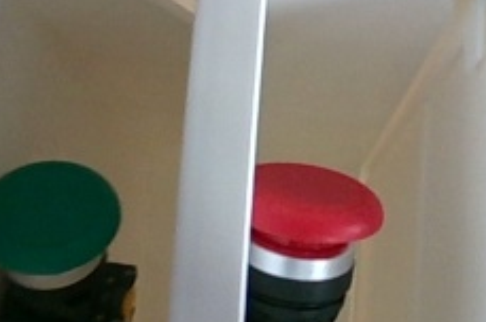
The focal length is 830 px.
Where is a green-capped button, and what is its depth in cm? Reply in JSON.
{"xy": [47, 219], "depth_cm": 21.9}
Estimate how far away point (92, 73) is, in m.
0.282
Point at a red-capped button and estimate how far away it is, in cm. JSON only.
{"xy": [310, 208], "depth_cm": 18.3}
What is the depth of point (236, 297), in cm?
13.2
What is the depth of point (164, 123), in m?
0.325
